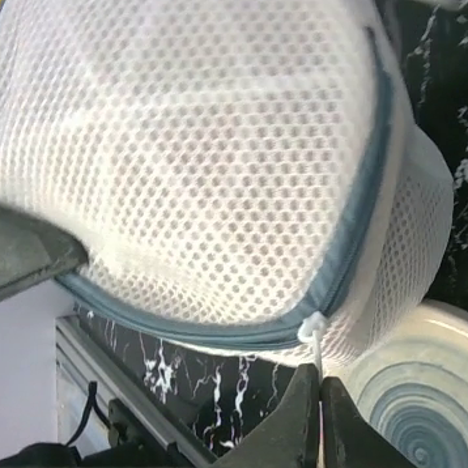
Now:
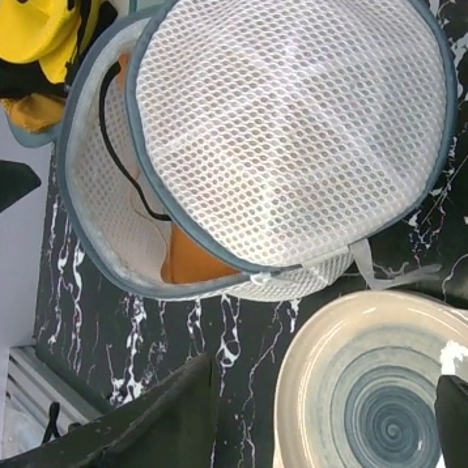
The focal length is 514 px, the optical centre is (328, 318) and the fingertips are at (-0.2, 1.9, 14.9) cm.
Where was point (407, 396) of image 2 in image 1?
[436, 420]
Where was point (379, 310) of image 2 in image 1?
[405, 322]
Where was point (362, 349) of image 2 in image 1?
[387, 362]
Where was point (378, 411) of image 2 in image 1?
[404, 432]
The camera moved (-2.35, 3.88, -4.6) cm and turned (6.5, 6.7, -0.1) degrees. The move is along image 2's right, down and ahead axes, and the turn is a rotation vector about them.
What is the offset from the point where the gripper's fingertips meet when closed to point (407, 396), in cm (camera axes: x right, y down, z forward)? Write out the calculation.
Same point in image 1: (436, 420)
Lens distortion: small
Without the rotation = (436, 420) rotated by (-6.5, -6.7, 0.1) degrees = (376, 480)
Disparity in y = 480 − 396 = 84 px
Pixels from centre = 480 − 318 = 162 px
Depth = (focal length × move down − pixels from centre × move ahead) ÷ disparity = (514 × 3.88 − 162 × (-4.6)) ÷ 84 = (1994.32 − (-745.2)) ÷ 84 = 2739.52 ÷ 84 = 32.6 cm
Right of the camera = (x − centre x) × depth ÷ focal length = (407 − 328) × 32.6 ÷ 514 = 5.0 cm
Down from the camera = (y − centre y) × depth ÷ focal length = (396 − 318) × 32.6 ÷ 514 = 4.9 cm
Offset = (right, down, depth) − fingertips = (5.0, 4.9, 32.6) − (-0.2, 1.9, 14.9) = (5.2, 3.0, 17.7) cm
Would closing now pinch that exact spot? no
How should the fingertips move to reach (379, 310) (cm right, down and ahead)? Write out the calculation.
Same point in image 1: (405, 322)
Lens distortion: small
Without the rotation = (405, 322) rotated by (-6.5, -6.7, 0.1) degrees = (345, 380)
Disparity in y = 380 − 310 = 70 px
Pixels from centre = 380 − 318 = 62 px
Depth = (focal length × move down − pixels from centre × move ahead) ÷ disparity = (514 × 3.88 − 62 × (-4.6)) ÷ 70 = (1994.32 − (-285.2)) ÷ 70 = 2279.52 ÷ 70 = 32.6 cm
Right of the camera = (x − centre x) × depth ÷ focal length = (379 − 328) × 32.6 ÷ 514 = 3.2 cm
Down from the camera = (y − centre y) × depth ÷ focal length = (310 − 318) × 32.6 ÷ 514 = -0.5 cm
Offset = (right, down, depth) − fingertips = (3.2, -0.5, 32.6) − (-0.2, 1.9, 14.9) = (3.4, -2.4, 17.7) cm
Would closing now pinch that exact spot? no
